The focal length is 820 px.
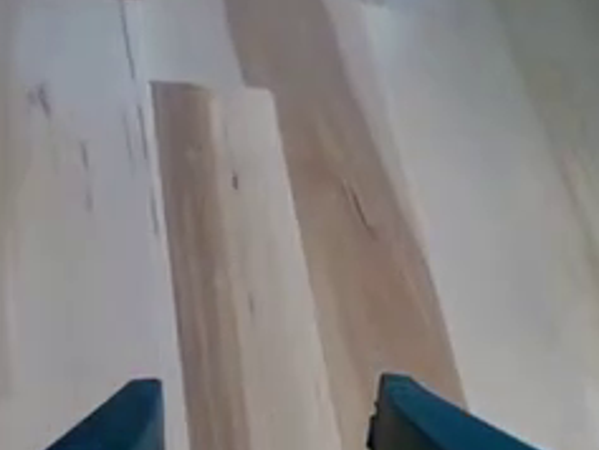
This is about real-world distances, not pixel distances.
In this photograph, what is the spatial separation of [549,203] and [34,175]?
0.18 m

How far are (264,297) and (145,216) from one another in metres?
0.04

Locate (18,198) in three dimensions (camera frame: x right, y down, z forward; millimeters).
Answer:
(-86, -8, 243)

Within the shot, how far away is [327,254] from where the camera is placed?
26.8 cm

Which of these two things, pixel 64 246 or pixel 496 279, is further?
pixel 496 279

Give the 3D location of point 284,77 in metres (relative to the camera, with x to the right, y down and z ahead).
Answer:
(-0.007, -0.054, 0.305)

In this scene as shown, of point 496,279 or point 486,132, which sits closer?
point 496,279

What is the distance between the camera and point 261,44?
310 mm

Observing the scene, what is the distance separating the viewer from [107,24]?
0.959 feet

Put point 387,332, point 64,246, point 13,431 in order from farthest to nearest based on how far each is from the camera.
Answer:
point 387,332 > point 64,246 > point 13,431

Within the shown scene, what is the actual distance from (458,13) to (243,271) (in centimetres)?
16.4

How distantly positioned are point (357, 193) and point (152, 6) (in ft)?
0.34

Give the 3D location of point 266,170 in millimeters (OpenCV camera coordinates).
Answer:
(-12, -18, 279)

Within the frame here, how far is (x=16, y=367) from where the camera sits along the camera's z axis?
215mm

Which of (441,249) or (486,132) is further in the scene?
(486,132)

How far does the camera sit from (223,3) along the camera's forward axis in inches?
12.44

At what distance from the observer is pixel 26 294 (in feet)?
0.74

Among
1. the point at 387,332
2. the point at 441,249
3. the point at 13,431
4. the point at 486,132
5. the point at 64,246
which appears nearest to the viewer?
the point at 13,431

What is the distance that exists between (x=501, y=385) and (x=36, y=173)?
0.16 meters

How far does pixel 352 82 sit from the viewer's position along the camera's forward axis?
31.4 centimetres

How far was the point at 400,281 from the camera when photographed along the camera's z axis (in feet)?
0.89

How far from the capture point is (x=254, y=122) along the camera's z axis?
0.29 metres

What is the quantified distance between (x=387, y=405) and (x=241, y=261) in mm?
160
